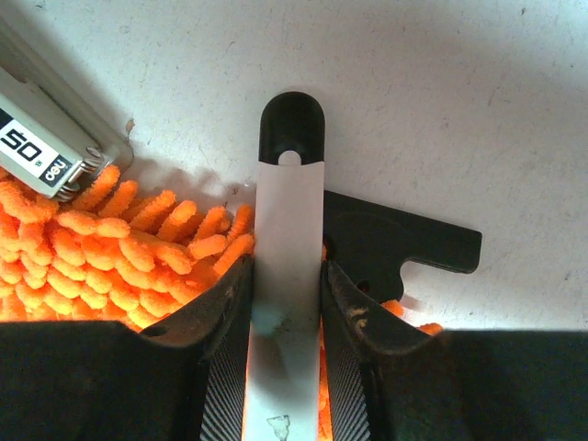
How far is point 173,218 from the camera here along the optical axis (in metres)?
0.148

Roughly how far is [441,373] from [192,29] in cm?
16.6

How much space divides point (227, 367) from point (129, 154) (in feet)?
0.400

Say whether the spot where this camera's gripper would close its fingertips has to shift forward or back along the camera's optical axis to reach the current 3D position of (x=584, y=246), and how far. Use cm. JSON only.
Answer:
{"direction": "forward", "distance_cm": 2.1}

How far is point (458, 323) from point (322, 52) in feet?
0.470

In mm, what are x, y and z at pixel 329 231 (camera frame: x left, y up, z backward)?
(-16, -3, -162)

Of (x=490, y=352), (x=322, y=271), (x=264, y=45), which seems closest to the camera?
(x=490, y=352)

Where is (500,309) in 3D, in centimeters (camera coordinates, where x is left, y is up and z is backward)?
(-10.1, -4.1, -17.7)

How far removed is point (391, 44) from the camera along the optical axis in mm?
156

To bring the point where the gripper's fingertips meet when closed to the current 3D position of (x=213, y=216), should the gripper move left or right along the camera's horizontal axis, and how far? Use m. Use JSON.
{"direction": "left", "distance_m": 0.032}

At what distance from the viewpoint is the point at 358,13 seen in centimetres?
15.4

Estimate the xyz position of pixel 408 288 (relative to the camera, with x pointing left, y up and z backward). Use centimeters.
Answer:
(-5.6, -3.1, -17.6)

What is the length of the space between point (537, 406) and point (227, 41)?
0.167 m

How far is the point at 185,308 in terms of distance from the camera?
0.306 feet

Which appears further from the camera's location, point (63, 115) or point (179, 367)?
point (63, 115)

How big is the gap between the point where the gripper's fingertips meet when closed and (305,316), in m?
0.022

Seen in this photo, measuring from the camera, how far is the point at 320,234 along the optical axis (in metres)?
0.144

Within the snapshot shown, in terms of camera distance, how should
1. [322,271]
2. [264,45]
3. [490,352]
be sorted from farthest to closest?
[264,45] → [322,271] → [490,352]

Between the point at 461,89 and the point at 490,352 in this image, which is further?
the point at 461,89

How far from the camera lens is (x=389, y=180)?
0.167m

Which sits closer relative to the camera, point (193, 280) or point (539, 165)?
point (193, 280)

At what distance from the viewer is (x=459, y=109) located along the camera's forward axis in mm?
160

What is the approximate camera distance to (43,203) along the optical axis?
139 mm

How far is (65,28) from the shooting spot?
6.24 inches

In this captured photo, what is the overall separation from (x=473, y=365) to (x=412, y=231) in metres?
0.134

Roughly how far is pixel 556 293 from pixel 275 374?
5.56 inches

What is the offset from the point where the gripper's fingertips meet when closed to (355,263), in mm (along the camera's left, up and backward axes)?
(-29, 0, -10)
